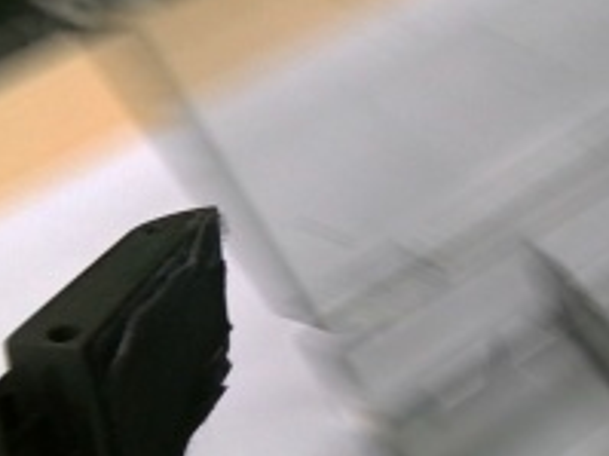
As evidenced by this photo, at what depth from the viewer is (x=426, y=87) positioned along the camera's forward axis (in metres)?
0.242

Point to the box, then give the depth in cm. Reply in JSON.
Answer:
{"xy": [527, 405], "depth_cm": 17.1}

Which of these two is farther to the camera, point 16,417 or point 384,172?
point 384,172

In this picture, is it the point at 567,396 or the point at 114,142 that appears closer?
the point at 567,396

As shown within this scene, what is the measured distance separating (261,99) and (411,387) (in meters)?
0.130

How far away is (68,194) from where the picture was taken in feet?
0.851

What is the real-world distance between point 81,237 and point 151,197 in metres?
0.027

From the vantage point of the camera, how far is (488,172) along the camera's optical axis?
0.703 ft

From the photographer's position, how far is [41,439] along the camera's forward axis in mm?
72

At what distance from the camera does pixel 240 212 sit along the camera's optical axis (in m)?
0.235

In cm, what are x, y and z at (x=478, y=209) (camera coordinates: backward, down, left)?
(-20.8, -0.6, -5.6)

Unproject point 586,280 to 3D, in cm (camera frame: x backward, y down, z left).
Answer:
(-18.4, 1.5, -8.2)

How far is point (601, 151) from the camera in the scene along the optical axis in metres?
0.206

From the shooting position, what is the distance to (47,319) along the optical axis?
0.244ft

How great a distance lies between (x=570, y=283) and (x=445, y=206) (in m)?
0.048

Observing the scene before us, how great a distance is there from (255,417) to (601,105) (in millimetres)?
152

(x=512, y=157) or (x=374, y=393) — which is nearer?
(x=374, y=393)

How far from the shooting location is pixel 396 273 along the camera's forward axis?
0.204 metres
